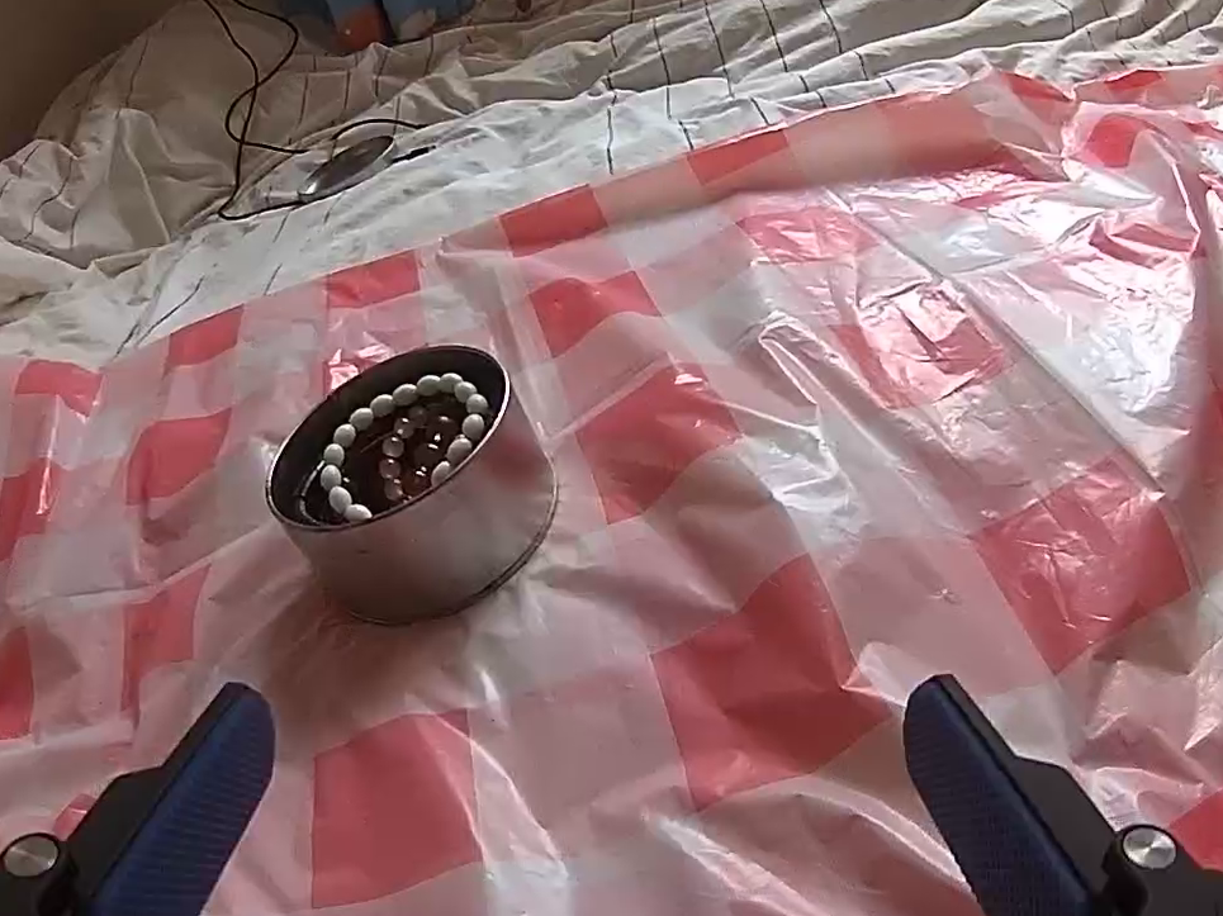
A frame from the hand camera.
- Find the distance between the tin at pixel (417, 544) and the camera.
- Estimated at 24.2 centimeters.
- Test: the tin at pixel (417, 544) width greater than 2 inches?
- yes
